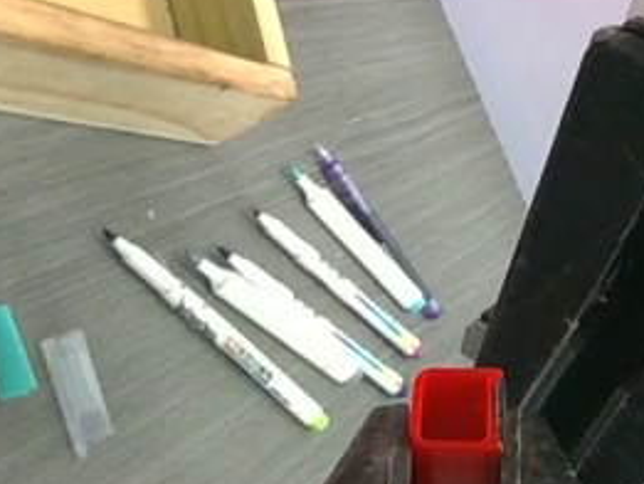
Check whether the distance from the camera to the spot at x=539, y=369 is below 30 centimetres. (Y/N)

Y

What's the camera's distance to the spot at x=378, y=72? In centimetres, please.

The spot at x=378, y=72 sits about 61.4 centimetres away.

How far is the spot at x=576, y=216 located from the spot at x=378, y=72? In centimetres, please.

Estimated: 45.7 centimetres.

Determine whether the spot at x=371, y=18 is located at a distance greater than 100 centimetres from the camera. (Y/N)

N

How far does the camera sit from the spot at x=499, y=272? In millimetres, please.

The camera is 652 millimetres from the spot at x=499, y=272.

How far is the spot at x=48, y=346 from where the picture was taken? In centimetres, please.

Looks like 35.3 centimetres.

